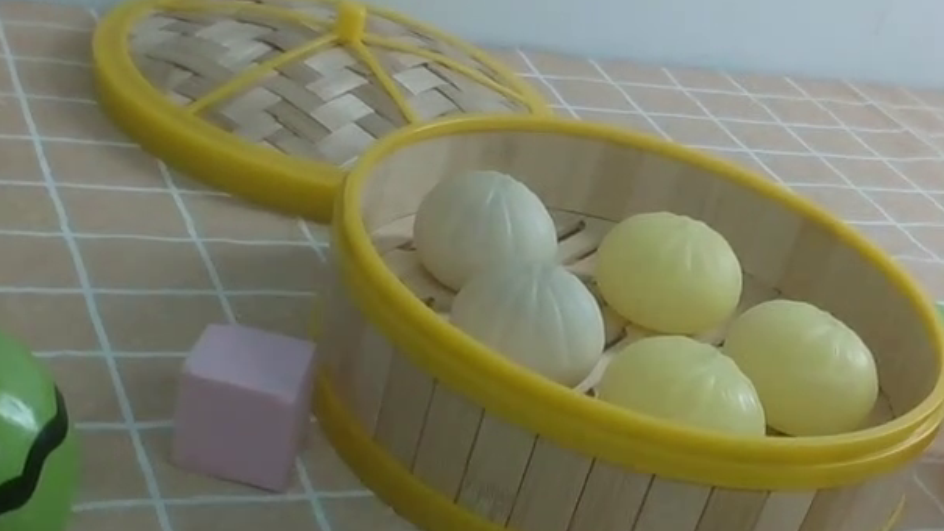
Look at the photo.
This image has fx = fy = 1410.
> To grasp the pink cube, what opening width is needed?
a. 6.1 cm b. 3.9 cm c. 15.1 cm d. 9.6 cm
b
